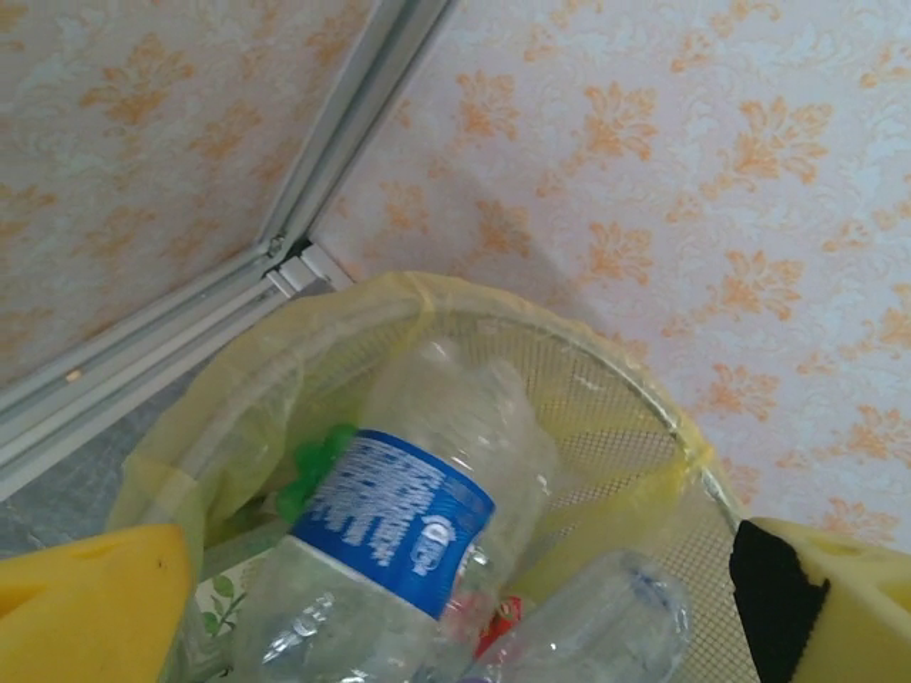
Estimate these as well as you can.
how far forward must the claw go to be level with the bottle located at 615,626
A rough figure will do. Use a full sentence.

The bottle located at 615,626 lies ahead of the gripper tips, along the gripper axis, by 8 centimetres.

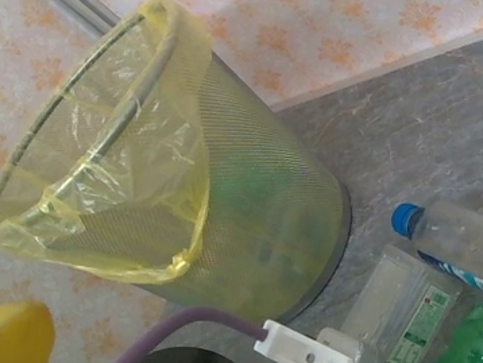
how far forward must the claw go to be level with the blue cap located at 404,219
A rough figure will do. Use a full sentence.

The blue cap located at 404,219 lies ahead of the gripper tips, along the gripper axis, by 33 centimetres.

